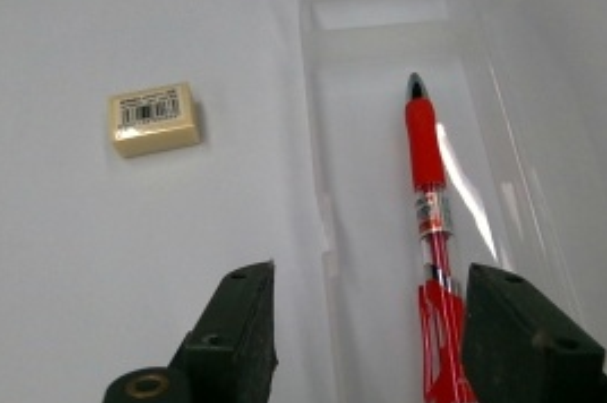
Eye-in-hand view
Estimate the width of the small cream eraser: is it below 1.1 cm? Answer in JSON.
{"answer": false}
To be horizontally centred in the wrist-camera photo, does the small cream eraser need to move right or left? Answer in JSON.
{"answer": "right"}
